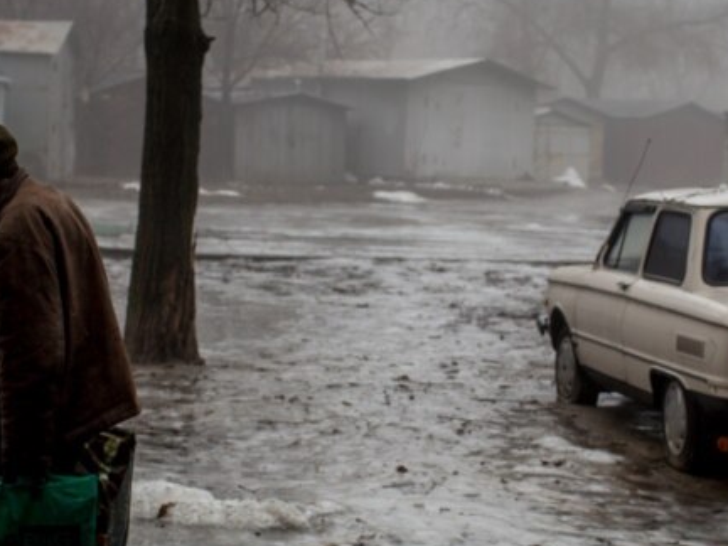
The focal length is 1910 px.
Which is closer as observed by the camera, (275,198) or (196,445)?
(196,445)

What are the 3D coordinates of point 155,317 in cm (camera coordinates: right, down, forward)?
(-149, 32, 1379)

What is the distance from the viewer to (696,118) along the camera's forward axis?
78.1 meters

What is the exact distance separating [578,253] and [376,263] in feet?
17.5

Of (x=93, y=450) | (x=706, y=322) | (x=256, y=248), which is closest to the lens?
(x=93, y=450)

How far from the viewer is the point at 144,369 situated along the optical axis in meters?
13.5

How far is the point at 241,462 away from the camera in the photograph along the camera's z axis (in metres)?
10.2

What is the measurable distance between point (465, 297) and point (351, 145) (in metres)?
46.5

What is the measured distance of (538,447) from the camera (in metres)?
11.1

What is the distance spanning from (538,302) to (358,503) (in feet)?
39.4

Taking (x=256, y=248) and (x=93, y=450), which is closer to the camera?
(x=93, y=450)

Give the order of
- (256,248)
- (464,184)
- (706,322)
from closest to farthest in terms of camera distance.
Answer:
(706,322) < (256,248) < (464,184)

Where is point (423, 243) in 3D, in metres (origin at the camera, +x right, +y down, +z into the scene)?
(0.99, -0.48, 31.40)

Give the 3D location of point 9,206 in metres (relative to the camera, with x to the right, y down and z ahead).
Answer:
(-1.03, -0.19, 5.62)

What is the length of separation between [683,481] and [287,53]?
57403mm

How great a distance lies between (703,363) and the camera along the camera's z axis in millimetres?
10111

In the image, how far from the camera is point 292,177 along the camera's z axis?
61.1 meters

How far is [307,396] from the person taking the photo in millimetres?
12800

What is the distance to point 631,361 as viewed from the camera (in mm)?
11451

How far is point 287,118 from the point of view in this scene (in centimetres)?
6116

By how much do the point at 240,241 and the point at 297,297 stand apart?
356 inches

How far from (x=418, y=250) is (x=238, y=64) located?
122 ft

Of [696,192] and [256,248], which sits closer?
[696,192]
